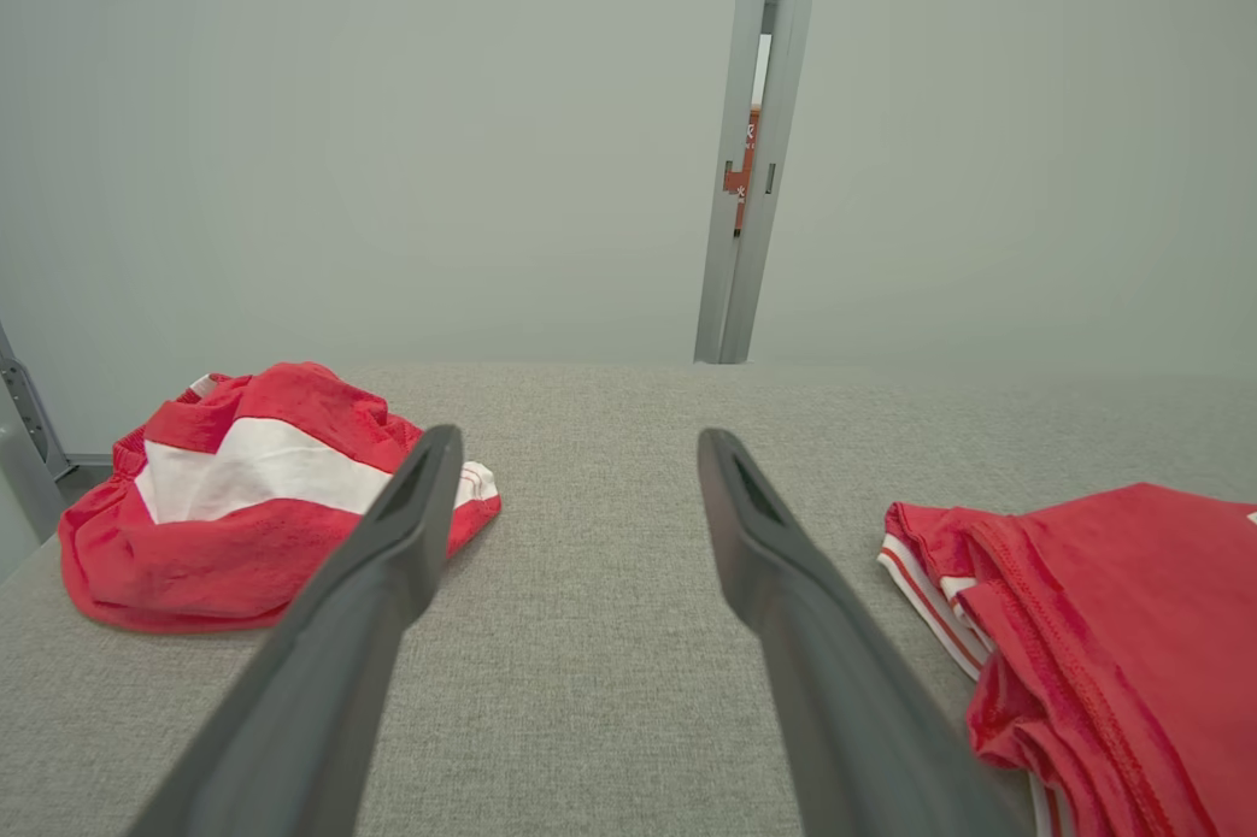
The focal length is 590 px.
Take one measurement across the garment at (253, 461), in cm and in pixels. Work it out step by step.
True size: about 14.4 cm
Endpoints: (123, 626), (327, 369)
Apparent size = sqrt((327 - 123)^2 + (626 - 369)^2) = 328 px
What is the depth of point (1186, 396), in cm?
46.6
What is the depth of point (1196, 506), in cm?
22.7
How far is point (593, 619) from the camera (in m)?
0.253
